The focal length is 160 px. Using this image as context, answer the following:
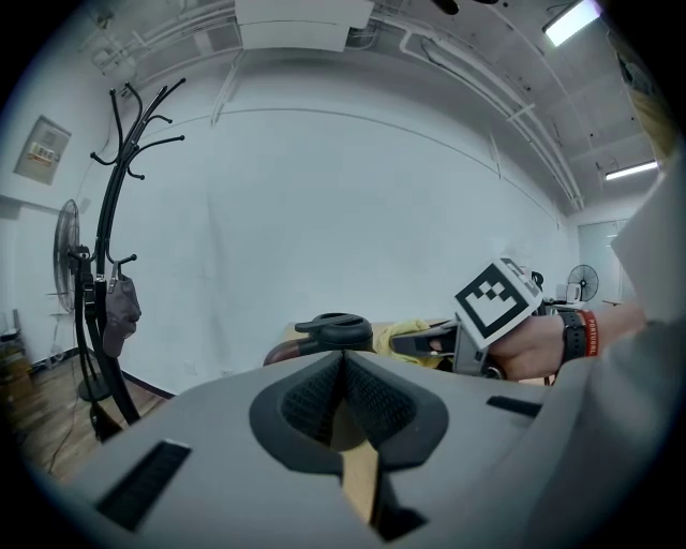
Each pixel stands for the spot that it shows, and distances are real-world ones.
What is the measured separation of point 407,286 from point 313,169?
3.142ft

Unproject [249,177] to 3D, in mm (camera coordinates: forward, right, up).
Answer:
(847, -579, 573)

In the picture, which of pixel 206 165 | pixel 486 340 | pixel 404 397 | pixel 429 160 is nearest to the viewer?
pixel 404 397

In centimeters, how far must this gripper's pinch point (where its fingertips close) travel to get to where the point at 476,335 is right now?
11.7

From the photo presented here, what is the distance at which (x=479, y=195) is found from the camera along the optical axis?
1185 mm

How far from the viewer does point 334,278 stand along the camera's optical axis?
3.049 ft

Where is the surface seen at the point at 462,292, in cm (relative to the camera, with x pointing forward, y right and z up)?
(14.4, 12.2, -2.3)

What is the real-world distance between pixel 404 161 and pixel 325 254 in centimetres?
91.4

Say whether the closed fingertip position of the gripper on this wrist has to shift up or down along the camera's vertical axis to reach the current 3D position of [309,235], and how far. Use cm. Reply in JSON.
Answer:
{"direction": "up", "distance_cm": 25.1}

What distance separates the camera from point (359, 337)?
8.34 inches

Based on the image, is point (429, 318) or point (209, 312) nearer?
point (209, 312)

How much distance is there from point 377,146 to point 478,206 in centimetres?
104.8

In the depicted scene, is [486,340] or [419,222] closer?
[486,340]

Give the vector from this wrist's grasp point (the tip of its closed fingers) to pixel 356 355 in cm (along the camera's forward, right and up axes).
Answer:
(-1.0, 0.1, -0.3)

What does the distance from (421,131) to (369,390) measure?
175.0 centimetres

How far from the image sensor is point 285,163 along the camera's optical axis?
2.909 feet

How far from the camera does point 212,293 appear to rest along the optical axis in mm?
806

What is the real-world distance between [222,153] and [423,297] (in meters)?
1.694

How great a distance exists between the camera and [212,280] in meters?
0.807

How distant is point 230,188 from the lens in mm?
826

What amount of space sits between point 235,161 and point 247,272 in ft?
2.431

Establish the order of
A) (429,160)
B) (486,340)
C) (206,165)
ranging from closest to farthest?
(486,340), (206,165), (429,160)

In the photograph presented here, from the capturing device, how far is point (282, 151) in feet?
2.897

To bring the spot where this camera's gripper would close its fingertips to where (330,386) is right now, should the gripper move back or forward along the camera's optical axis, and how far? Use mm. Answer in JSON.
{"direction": "back", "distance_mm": 21}

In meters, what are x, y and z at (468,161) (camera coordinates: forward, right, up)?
(1.174, 1.229, 1.061)

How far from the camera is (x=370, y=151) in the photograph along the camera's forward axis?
986 mm

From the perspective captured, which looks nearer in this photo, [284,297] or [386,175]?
[284,297]
